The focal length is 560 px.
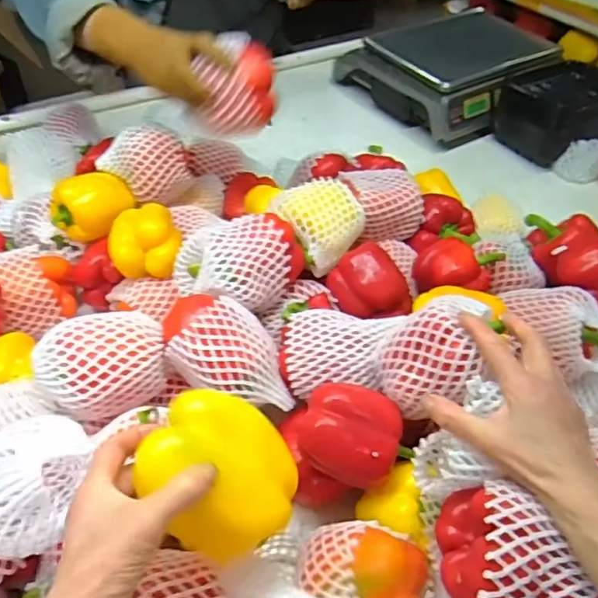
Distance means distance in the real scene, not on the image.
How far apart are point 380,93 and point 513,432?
2.601 ft

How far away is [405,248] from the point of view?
0.69 meters

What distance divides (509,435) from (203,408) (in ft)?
0.69

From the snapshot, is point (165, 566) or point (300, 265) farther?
point (300, 265)

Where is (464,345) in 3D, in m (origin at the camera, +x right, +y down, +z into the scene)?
(0.130, 0.036, 0.443)

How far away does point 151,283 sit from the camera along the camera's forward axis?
0.62 m

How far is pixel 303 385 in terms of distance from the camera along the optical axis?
511 mm

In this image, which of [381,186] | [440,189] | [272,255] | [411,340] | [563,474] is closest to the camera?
[563,474]

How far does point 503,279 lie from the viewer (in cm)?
65.5

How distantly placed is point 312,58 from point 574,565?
1029mm

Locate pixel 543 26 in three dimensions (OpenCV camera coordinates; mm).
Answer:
(492, -550, 1131)

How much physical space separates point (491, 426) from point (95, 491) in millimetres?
263

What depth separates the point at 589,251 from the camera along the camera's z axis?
59.3 centimetres

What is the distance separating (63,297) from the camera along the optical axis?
0.65m

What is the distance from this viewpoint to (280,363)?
0.52 meters

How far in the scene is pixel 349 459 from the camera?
0.46 m

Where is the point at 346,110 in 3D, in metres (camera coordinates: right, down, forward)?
(0.089, -0.351, 1.049)

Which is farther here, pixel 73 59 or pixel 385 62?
pixel 385 62

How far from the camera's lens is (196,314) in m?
0.50

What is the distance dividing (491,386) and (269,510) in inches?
7.27

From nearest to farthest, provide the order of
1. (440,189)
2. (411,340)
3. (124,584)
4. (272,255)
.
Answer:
1. (124,584)
2. (411,340)
3. (272,255)
4. (440,189)

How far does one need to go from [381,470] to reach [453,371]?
0.10 metres

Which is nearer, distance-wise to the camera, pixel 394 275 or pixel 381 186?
pixel 394 275
